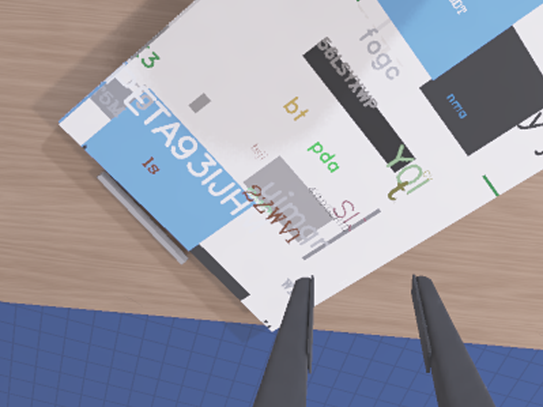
Compare pixel (72,60) with pixel (136,331): which one is closer to the camera? pixel (72,60)
camera to the book near (366,87) distance pls approximately 0.242 metres
is pixel (14,403) behind pixel (238,68) depth-wise yes
How far is pixel (157,93) from where the picture was taken? approximately 0.252 metres
Between the book near (366,87) and pixel (136,331), what's the distance? approximately 0.179 metres
If you stretched a string from pixel (493,187) straight to pixel (157,93), how long would it be? approximately 0.142 metres
What's the z-distance of pixel (493,187) from the camera? approximately 0.256 metres
What is the distance between the camera and pixel (112,42)? approximately 0.258 metres
